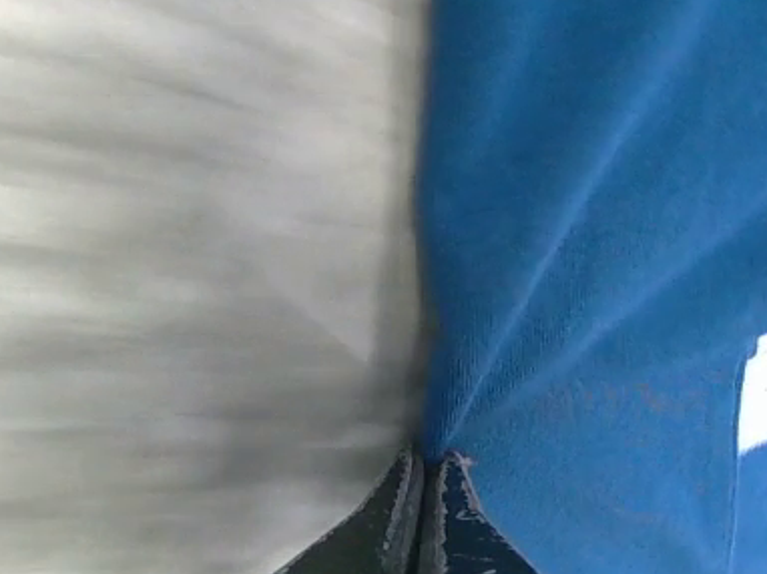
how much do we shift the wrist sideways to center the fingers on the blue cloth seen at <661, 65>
Right by 1.6 inches.

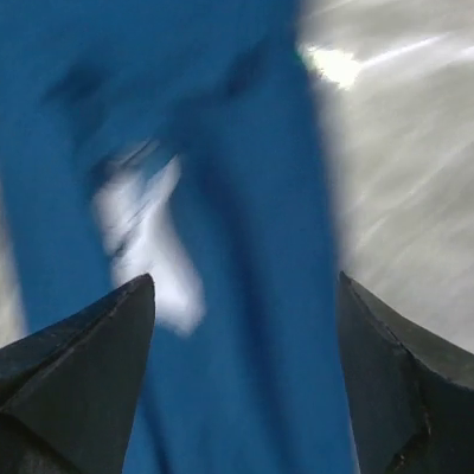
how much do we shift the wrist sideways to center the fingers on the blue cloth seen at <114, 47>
Left by 2.8 inches.

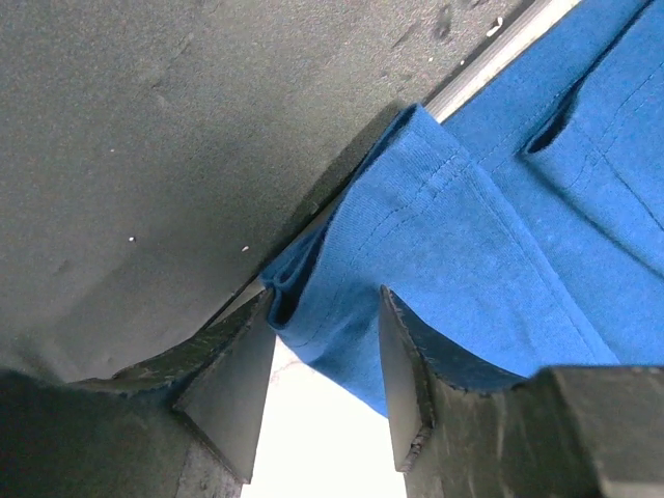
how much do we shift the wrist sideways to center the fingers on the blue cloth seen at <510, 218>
Right by 2.5 inches.

